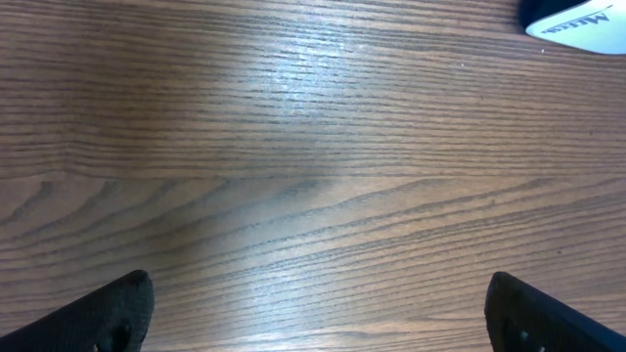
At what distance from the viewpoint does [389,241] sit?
0.754ft

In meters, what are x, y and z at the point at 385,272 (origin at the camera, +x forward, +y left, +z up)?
(0.238, -0.053, -0.072)

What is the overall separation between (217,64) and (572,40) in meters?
0.215

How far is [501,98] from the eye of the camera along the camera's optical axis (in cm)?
21.2

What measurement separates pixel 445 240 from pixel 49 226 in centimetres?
25.8

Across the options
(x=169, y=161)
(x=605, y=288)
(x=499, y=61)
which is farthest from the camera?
(x=605, y=288)

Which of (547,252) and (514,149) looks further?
(547,252)

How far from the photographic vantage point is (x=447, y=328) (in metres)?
0.272

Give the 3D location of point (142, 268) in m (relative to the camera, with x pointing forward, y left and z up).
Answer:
(0.197, 0.108, -0.057)

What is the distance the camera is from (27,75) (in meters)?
0.153

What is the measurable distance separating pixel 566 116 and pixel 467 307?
16.9 cm

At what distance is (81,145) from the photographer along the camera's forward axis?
168mm

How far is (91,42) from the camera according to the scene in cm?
15.4

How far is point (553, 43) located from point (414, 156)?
118 millimetres

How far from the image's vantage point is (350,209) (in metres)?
0.215

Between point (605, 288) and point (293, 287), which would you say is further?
point (605, 288)

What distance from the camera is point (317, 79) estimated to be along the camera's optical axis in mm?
183

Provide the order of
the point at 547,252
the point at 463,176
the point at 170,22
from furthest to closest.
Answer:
the point at 547,252
the point at 463,176
the point at 170,22

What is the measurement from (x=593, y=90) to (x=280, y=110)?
0.226 metres

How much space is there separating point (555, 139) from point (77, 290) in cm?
34.0

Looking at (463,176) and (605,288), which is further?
(605,288)

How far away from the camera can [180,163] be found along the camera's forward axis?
0.596ft

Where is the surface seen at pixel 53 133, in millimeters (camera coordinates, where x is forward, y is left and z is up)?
(163, 136, 23)
